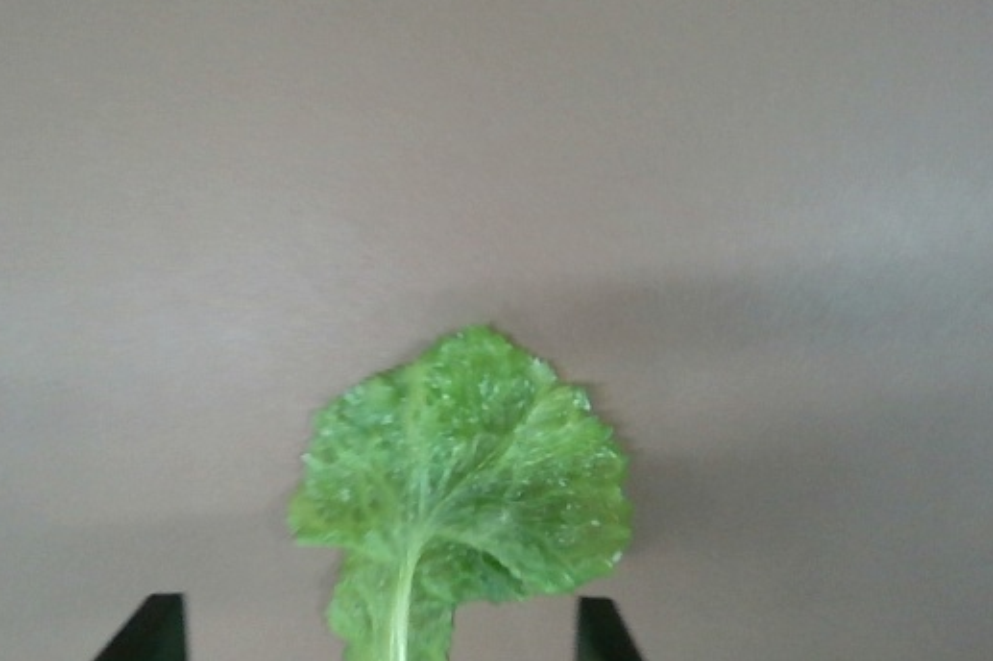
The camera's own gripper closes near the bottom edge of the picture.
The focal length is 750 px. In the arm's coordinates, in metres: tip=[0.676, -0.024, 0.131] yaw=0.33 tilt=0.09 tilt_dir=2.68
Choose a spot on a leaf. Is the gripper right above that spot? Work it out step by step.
Leaf: at (465, 471)
Spot straight below the gripper: (420, 517)
Gap right in the picture ~ 0.018 m
Gap up in the picture ~ 0.017 m
Picture right, in the arm's axes = (cos(yaw), sin(yaw)) = (cos(0.33), sin(0.33)) = (0.946, 0.324)
Picture up, in the arm's axes = (-sin(yaw), cos(yaw)) = (-0.324, 0.946)
Move = gap right * picture right + gap up * picture up = 0.018 * (0.946, 0.324) + 0.017 * (-0.324, 0.946) = (0.012, 0.022) m
Target = tip + move = (0.676, -0.024) + (0.012, 0.022) = (0.688, -0.002) m
Distance to move = sqrt(0.012**2 + 0.022**2) = 0.025 m
Lined up (within 0.02 m)? 0.025 >= 0.02, so no
